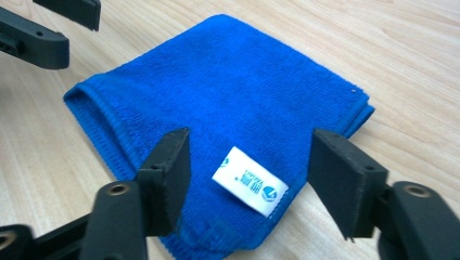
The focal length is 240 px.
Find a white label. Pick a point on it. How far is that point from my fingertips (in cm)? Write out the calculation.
Where the fingertips would meet: pixel (248, 147), depth ≈ 11.2 cm
White label: pixel (242, 176), depth ≈ 11.8 cm
Forward = object depth − fingertip depth = 11.8 − 11.2 = 0.6 cm
Right of the fingertips ≈ -0.2 cm
Down from the fingertips ≈ 1.4 cm
Total distance = √(forward² + right² + down²) = √(0.6² + (-0.2)² + 1.4²) = 1.5 cm
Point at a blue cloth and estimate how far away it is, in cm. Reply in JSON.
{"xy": [222, 82], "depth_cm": 17.4}
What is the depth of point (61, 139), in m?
0.171
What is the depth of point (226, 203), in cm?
12.5
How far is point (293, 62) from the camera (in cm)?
17.0
